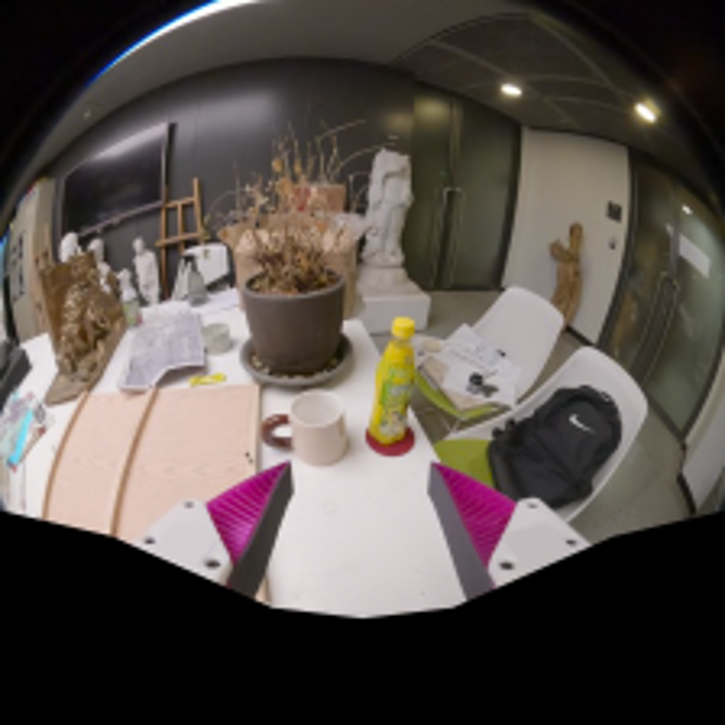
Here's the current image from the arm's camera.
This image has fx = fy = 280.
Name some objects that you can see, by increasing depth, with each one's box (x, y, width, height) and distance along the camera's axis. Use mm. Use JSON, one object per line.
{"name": "yellow bottle", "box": [369, 317, 45, 130], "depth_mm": 403}
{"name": "white mug", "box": [262, 388, 84, 78], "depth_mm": 490}
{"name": "red coaster", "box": [366, 427, 48, 29], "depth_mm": 495}
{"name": "potted dried plant", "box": [243, 214, 103, 161], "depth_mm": 510}
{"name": "black backpack", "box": [489, 385, 132, 123], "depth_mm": 633}
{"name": "white chair", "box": [418, 285, 145, 145], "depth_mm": 1136}
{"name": "white statue", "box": [133, 236, 26, 68], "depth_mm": 1818}
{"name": "wooden easel", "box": [155, 178, 49, 120], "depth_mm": 1934}
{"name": "white statue", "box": [362, 149, 52, 120], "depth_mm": 1951}
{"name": "wooden statue", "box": [550, 223, 33, 101], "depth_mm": 2494}

